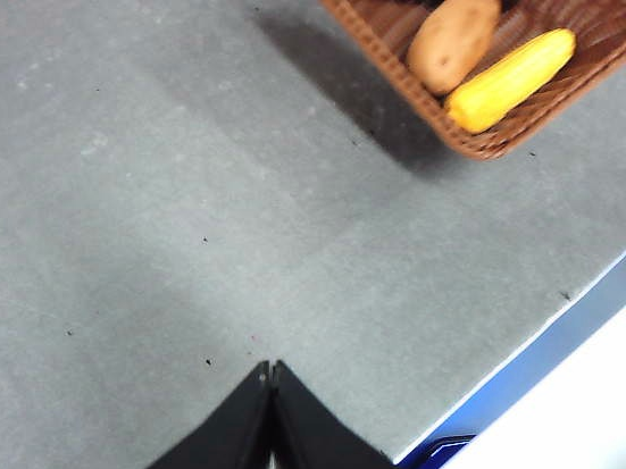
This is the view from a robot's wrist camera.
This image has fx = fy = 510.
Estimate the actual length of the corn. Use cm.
I'd say 12.9 centimeters.

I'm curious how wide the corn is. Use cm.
My estimate is 4.0 centimeters.

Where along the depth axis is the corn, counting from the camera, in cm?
43.2 centimeters from the camera.

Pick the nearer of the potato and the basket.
That would be the potato.

